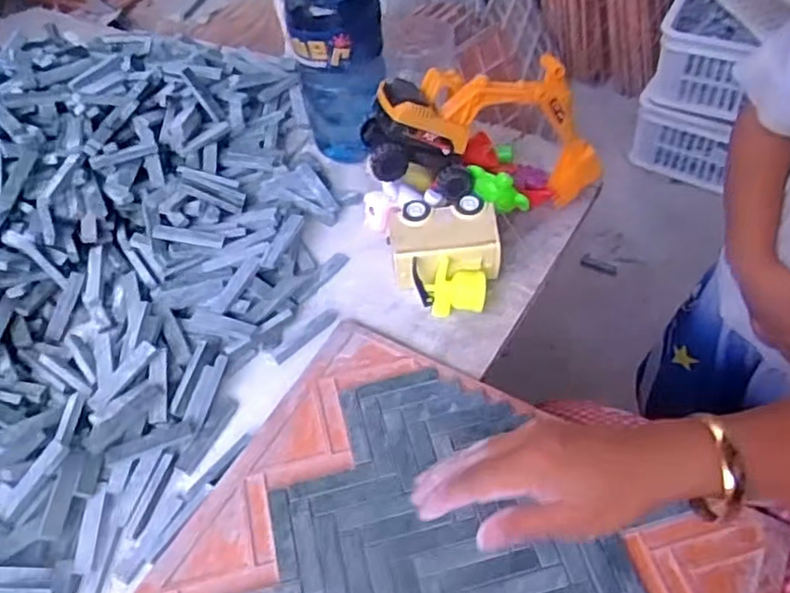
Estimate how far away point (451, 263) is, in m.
0.57
